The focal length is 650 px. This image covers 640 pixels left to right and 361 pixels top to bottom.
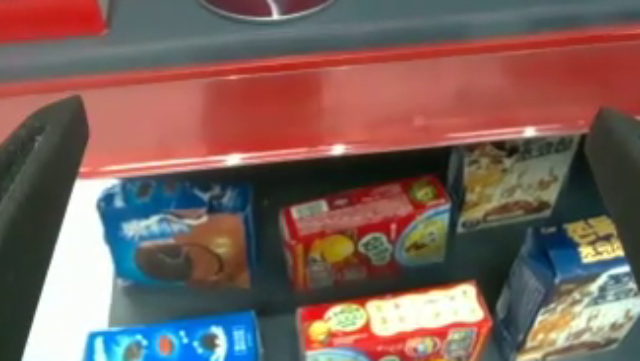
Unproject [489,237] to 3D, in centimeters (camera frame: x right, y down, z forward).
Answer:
(15.4, 5.2, 60.1)

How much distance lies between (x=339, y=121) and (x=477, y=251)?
38.5 cm

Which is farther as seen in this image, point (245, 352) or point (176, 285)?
point (176, 285)

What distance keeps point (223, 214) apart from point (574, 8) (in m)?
0.347

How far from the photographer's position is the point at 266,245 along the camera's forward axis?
598 mm

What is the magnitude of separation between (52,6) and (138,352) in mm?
308

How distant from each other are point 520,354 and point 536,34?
0.341m

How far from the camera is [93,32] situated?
230mm

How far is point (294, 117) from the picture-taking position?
0.782ft

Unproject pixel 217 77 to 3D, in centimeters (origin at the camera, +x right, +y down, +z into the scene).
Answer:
(-3.6, -3.6, 22.5)

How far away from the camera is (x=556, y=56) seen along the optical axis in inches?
9.38

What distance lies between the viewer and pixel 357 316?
0.481 m

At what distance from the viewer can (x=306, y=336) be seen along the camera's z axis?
473 mm

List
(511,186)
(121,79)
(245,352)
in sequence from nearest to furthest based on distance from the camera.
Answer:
1. (121,79)
2. (245,352)
3. (511,186)

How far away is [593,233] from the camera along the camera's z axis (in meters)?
0.453

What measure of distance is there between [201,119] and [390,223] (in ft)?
1.068

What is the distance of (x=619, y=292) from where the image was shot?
1.530ft

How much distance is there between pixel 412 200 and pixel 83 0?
1.212 feet

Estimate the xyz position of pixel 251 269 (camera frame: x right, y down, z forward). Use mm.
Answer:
(-63, 79, 580)

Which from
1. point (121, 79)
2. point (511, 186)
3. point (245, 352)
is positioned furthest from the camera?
point (511, 186)

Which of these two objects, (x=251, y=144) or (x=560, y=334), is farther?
(x=560, y=334)

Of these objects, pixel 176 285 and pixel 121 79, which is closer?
pixel 121 79

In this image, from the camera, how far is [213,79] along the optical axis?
22.5 cm
